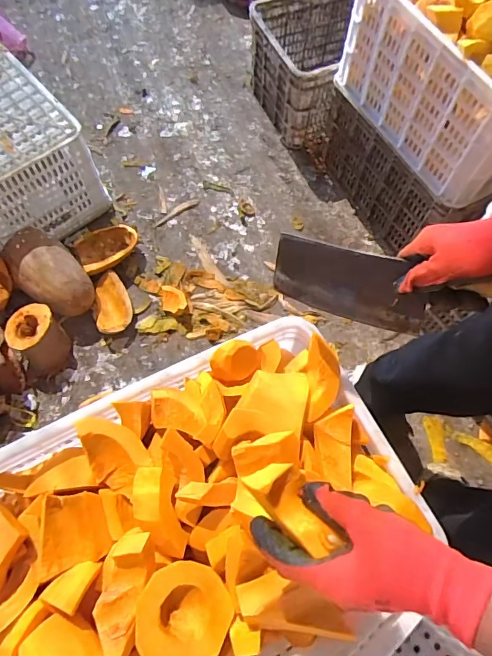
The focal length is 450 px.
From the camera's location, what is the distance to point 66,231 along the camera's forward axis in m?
1.234

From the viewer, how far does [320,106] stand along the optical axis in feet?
4.422

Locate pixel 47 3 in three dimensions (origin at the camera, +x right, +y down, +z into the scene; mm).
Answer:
(-679, -1109, 1555)

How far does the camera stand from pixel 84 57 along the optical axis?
1505mm

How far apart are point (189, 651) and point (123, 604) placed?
0.081 metres

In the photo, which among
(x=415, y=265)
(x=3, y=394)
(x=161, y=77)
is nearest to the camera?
(x=415, y=265)

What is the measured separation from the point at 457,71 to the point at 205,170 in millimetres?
738

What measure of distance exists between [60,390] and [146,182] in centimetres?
65.5

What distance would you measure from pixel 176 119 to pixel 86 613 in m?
1.365

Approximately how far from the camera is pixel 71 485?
1.765ft

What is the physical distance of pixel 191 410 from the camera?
1.800 feet

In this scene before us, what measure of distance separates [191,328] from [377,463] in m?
0.702

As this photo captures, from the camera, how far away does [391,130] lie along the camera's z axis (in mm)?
1102

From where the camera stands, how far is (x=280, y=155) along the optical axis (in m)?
1.420

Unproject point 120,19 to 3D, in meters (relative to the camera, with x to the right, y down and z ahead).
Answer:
(-0.433, -1.068, 1.572)

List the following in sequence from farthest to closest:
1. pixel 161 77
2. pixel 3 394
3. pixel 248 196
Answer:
pixel 161 77, pixel 248 196, pixel 3 394

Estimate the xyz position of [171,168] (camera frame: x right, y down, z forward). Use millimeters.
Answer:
(-225, -484, 1376)

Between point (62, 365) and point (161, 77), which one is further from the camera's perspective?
point (161, 77)

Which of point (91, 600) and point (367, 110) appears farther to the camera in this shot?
point (367, 110)

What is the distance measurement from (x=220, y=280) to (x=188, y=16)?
1034 millimetres

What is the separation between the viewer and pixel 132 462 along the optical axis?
1.764 ft

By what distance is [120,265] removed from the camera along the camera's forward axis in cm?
123.2
